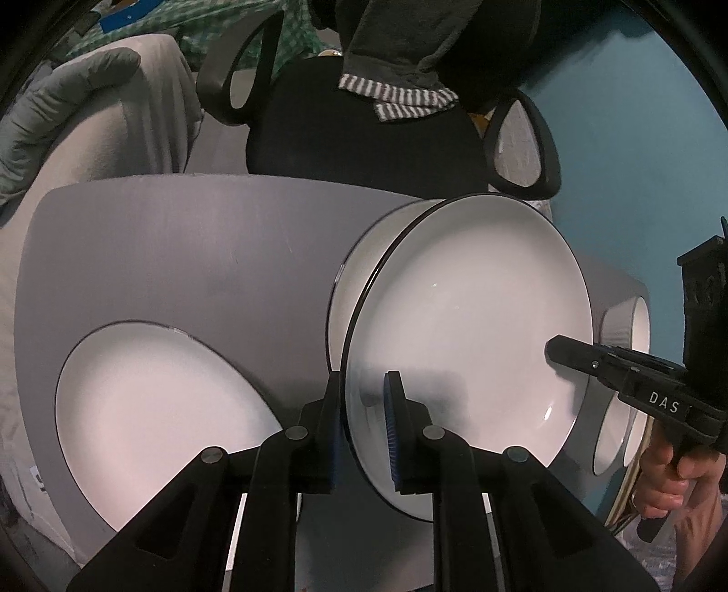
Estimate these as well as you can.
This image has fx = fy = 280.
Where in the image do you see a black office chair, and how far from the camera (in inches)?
(364, 132), 17 inches
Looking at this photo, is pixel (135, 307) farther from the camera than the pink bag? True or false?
There isn't a pink bag in this view.
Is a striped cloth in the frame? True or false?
true
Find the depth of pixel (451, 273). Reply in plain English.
The depth of pixel (451, 273) is 5 inches.
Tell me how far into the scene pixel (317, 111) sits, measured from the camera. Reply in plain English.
Measured from the camera, pixel (317, 111) is 16 inches away.
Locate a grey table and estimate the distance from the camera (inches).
(182, 255), 6 inches
